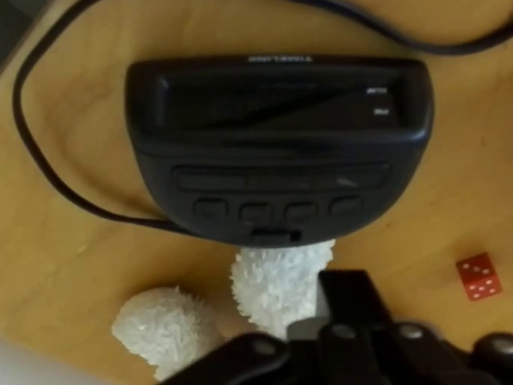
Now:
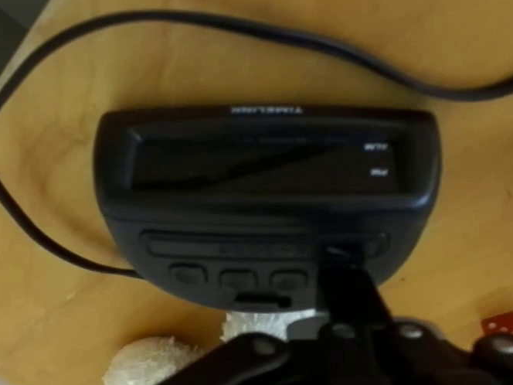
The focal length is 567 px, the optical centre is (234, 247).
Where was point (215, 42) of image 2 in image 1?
[233, 0]
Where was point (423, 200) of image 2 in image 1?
[421, 134]
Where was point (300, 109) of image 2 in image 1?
[309, 58]
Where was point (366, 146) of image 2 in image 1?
[368, 90]
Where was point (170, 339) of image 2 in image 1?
[175, 288]
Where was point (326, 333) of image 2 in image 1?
on the gripper
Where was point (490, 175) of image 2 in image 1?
[468, 124]
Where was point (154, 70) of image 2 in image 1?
[176, 26]
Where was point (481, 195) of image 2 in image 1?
[459, 143]
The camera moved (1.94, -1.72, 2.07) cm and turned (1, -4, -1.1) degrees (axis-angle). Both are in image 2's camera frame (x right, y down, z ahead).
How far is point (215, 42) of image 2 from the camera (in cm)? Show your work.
Match in image 1: (233, 0)
Lens distortion: small
Without the rotation = (233, 0) rotated by (-1, 4, 1.1) degrees = (277, 11)
Shift in x = 277 − 215 = 62 px
Pixels from centre = 277 − 234 = 43 px
Depth = (focal length × move right − pixels from centre × move ahead) / shift = (567 × 1.94 − 43 × 2.07) / 62 = (1099.98 − 89.01) / 62 = 1010.97 / 62 = 16.3 cm
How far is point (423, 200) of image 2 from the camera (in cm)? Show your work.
Match in image 1: (421, 134)
Lens distortion: small
Without the rotation = (421, 134) rotated by (-1, 4, 1.1) degrees = (467, 146)
Shift in y = 146 − 200 = -54 px
Pixels from centre = 146 − 247 = -101 px
Depth = (focal length × move down − pixels from centre × move ahead) / shift = (567 × (-1.72) − (-101) × 2.07) / (-54) = (-975.24 − (-209.07)) / (-54) = -766.17 / (-54) = 14.2 cm
